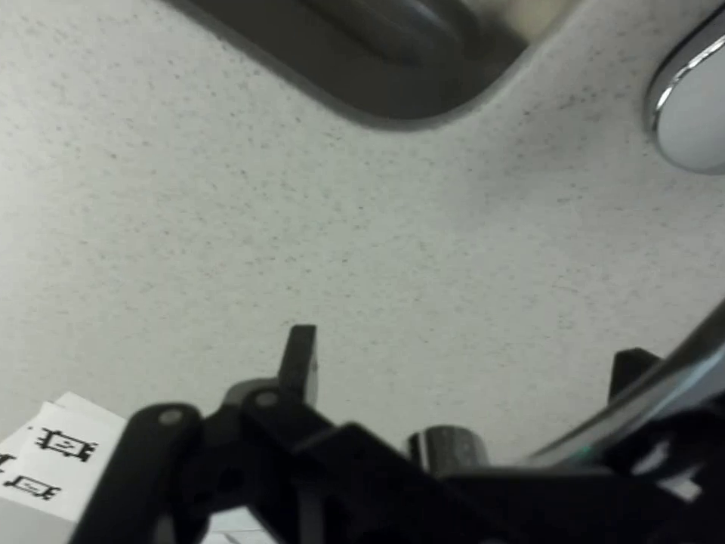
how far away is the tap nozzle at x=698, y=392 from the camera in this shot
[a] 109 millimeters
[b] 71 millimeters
[a] 109 millimeters
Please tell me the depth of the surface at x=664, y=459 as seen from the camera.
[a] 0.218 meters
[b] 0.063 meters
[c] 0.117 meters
[c] 0.117 meters
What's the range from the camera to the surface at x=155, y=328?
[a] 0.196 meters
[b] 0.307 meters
[b] 0.307 meters
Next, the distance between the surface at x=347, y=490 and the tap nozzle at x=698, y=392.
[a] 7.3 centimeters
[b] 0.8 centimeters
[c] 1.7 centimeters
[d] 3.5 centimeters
[a] 7.3 centimeters
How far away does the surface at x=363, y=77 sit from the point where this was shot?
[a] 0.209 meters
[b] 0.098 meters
[a] 0.209 meters
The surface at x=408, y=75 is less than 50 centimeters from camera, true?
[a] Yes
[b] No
[a] Yes
